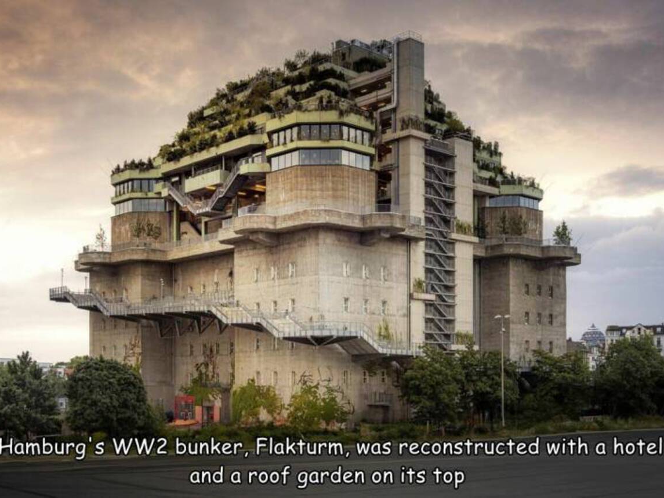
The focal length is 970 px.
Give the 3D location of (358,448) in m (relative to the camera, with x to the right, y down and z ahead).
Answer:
(2.03, 15.54, 75.76)

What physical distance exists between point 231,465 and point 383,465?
31.8 feet

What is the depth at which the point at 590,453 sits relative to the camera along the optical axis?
232 feet

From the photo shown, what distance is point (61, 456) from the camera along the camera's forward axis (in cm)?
7021

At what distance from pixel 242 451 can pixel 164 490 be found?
96.6ft

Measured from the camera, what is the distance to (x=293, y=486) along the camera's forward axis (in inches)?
1996

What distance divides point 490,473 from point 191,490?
18.3m

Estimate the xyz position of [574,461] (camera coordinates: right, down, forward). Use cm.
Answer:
(1603, 1404, 6439)

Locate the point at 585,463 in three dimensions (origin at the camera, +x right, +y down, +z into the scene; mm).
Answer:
(16366, 13863, 62895)

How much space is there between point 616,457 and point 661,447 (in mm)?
8843

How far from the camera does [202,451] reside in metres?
77.4

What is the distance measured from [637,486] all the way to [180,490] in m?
23.4

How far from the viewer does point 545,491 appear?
1886 inches

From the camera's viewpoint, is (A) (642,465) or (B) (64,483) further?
(A) (642,465)

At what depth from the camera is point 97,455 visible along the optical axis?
237 ft

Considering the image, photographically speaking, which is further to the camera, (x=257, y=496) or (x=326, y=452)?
(x=326, y=452)

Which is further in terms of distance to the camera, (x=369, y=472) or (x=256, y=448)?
(x=256, y=448)

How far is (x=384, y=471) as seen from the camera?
57047 mm

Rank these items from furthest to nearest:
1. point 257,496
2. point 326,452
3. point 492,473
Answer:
point 326,452
point 492,473
point 257,496

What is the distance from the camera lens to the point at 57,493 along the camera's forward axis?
4693cm

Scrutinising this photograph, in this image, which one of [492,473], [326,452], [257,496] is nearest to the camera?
[257,496]

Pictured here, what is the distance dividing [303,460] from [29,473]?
1863cm

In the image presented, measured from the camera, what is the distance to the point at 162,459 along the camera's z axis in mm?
68626
